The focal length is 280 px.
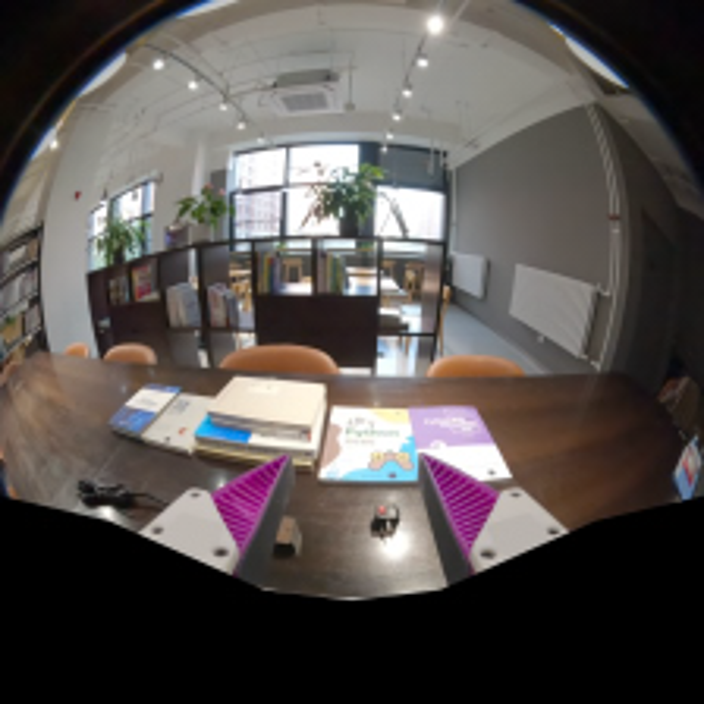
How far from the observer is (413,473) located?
1.589 feet

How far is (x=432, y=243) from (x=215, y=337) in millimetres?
1655

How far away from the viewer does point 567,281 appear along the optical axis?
2.080 meters

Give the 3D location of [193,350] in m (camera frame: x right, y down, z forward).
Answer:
(-1.422, -0.007, 2.167)

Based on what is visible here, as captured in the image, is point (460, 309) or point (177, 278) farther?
point (460, 309)

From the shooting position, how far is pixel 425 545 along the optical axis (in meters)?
0.344

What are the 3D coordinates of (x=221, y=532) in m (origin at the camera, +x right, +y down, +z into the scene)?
(-0.045, 0.062, 0.070)

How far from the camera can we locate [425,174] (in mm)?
5045

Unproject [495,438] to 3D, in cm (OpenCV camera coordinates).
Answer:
(34.9, 21.4, 58.5)

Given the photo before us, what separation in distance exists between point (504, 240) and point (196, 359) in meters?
4.272

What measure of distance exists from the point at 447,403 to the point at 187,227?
6.531 metres

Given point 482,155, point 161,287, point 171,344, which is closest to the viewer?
point 161,287

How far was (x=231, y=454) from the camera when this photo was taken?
0.499 meters

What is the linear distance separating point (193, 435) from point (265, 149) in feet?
22.426

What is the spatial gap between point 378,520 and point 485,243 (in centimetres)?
479.5

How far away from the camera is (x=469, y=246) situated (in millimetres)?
4662

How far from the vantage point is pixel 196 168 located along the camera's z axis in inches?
177.14

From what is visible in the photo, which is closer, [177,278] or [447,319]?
[177,278]

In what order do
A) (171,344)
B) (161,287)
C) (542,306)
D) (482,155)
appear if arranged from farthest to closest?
(482,155), (542,306), (171,344), (161,287)

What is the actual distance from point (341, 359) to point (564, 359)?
2.425 meters

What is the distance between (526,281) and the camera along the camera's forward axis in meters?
2.871

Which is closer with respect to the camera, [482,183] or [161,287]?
[161,287]

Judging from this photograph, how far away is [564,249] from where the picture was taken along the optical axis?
216.3 cm
